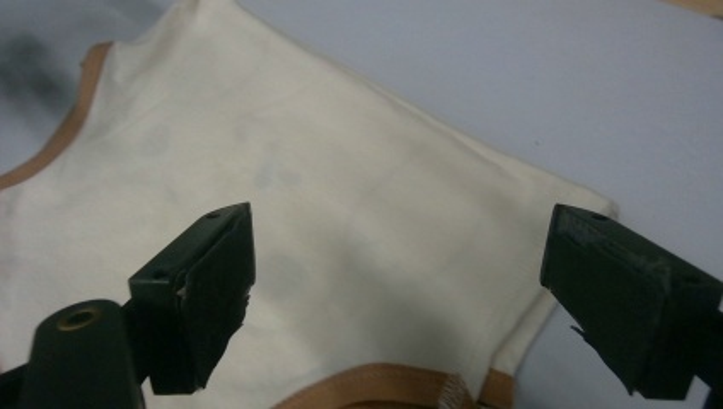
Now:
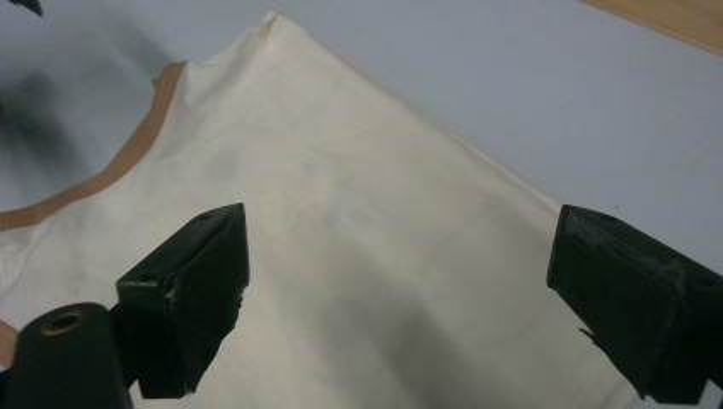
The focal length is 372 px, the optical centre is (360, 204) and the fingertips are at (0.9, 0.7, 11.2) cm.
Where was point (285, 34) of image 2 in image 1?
[213, 6]
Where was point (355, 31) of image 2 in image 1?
out of view
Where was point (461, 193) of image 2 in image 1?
[387, 144]
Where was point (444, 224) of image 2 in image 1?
[370, 174]
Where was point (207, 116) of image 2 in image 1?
[138, 94]
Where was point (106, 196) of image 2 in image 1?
[37, 182]
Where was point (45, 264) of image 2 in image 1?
out of view
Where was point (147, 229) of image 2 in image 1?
[80, 209]
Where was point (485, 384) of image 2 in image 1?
[409, 319]
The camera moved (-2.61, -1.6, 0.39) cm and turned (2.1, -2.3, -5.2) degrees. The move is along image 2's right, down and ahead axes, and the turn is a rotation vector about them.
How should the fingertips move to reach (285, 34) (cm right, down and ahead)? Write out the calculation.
In image 1: (213, 6)
Lens distortion: small
Corrected for the turn = (213, 6) rotated by (-2.1, 2.3, 5.2) degrees = (250, 14)
Shift in x = 250 - 285 = -35 px
Pixels from centre = 250 - 360 = -110 px
Depth = (focal length · move right - pixels from centre · move ahead) / shift = (372 · (-2.61) - (-110) · 0.39) / (-35) = (-970.92 - (-42.9)) / (-35) = -928.02 / (-35) = 26.5 cm
Right of the camera = (x - centre x) · depth / focal length = (285 - 360) · 26.5 / 372 = -5.3 cm
Down from the camera = (y - centre y) · depth / focal length = (34 - 204) · 26.5 / 372 = -12.1 cm
From the fingertips = (right, down, depth) - fingertips = (-5.3, -12.1, 26.5) - (0.9, 0.7, 11.2) = (-6.2, -12.8, 15.3) cm
Between the fingers? no
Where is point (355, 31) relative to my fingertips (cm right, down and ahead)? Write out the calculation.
In image 1: out of view, so can't triangulate
Depth ≈ 25.4 cm
Right of the camera = (x - centre x) · depth / focal length = (355 - 360) · 25.4 / 372 = -0.3 cm
Down from the camera = (y - centre y) · depth / focal length = (31 - 204) · 25.4 / 372 = -11.8 cm
From the fingertips = (right, down, depth) - fingertips = (-0.3, -11.8, 25.4) - (0.9, 0.7, 11.2) = (-1.2, -12.5, 14.2) cm
Between the fingers? no
